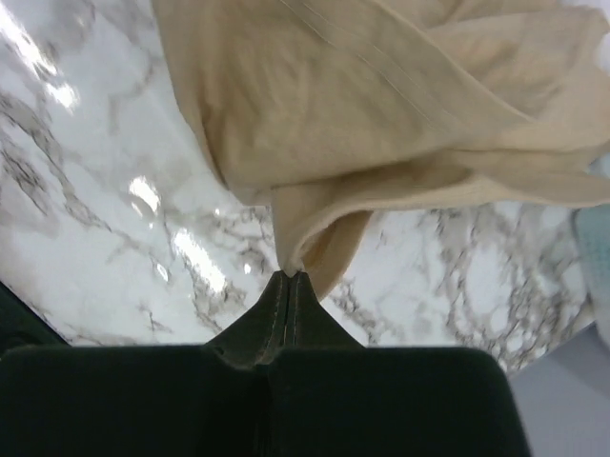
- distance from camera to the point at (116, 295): 283 mm.
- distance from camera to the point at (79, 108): 236 mm.
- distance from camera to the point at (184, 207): 273 mm.
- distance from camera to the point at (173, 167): 262 mm.
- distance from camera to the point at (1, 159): 235 mm.
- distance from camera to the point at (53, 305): 273 mm.
